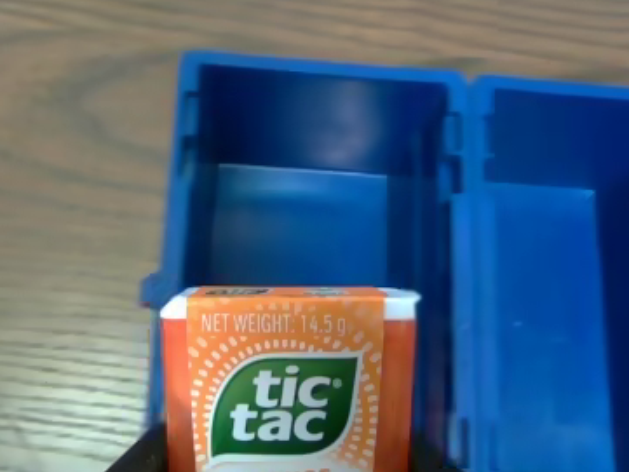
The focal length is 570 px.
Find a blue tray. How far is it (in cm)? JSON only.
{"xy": [321, 173], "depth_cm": 27.0}
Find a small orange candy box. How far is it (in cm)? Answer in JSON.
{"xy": [286, 356], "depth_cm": 8.0}
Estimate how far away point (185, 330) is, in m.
0.08
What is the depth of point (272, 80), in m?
0.20
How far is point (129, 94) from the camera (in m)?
0.28
